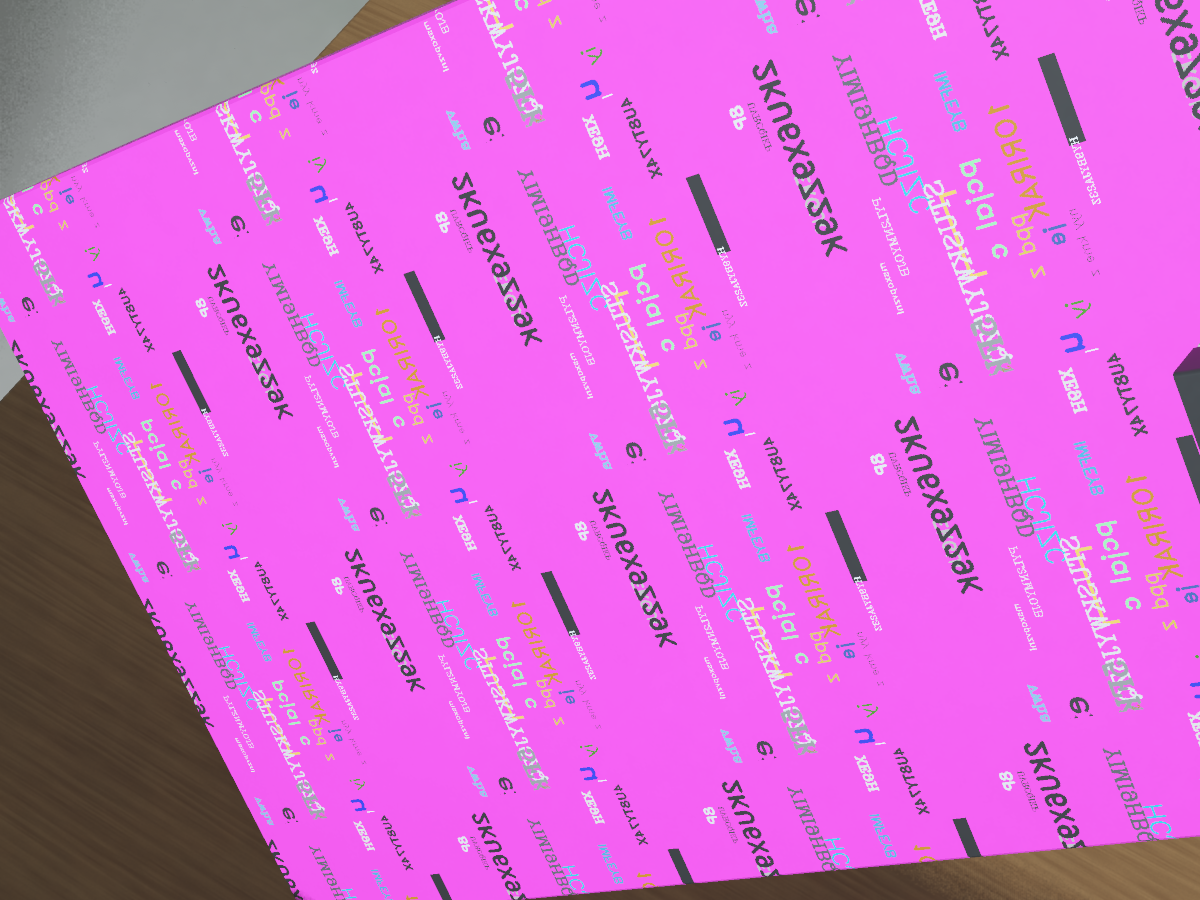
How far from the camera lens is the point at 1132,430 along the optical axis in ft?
1.07

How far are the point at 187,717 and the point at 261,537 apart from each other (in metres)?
0.24

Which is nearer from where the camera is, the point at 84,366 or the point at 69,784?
the point at 84,366

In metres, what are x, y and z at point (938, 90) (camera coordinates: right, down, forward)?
(0.055, -0.058, 0.316)

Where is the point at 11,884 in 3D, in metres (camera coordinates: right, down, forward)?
(-0.187, 0.138, 0.624)

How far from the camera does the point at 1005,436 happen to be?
337 millimetres

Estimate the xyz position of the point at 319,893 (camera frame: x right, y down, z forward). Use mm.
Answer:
(-68, 107, 473)

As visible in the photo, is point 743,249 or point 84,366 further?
point 84,366

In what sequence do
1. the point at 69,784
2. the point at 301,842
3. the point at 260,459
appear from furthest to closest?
the point at 69,784
the point at 301,842
the point at 260,459

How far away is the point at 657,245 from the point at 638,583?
72 mm

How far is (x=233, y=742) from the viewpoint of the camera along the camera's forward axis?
46.4cm

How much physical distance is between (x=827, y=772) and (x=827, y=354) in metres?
0.09

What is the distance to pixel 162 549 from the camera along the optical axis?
44.7 cm

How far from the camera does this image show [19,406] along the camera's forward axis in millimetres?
718

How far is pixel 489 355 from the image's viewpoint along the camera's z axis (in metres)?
0.38

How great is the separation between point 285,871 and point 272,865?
0.522 ft

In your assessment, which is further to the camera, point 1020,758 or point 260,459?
point 260,459

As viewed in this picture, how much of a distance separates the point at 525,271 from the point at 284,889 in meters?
0.32

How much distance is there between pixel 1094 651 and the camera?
34.7 cm

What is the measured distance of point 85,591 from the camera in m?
0.68

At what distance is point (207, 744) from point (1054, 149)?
0.42m

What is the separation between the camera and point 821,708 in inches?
14.95

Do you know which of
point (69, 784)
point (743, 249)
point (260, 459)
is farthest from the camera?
point (69, 784)
